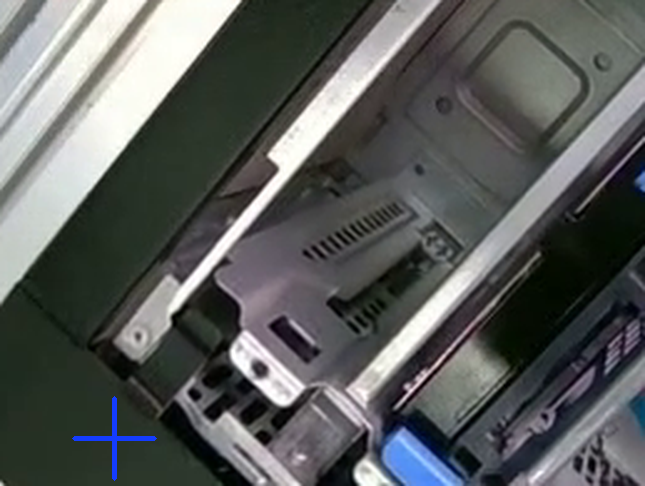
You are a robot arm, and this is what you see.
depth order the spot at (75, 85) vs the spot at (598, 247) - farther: the spot at (75, 85)
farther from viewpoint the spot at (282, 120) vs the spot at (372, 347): the spot at (372, 347)
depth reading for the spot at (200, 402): 208 mm
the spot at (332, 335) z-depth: 234 mm
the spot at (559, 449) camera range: 202 mm
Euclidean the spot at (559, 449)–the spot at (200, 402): 73 mm
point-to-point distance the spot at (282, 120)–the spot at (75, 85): 233 mm
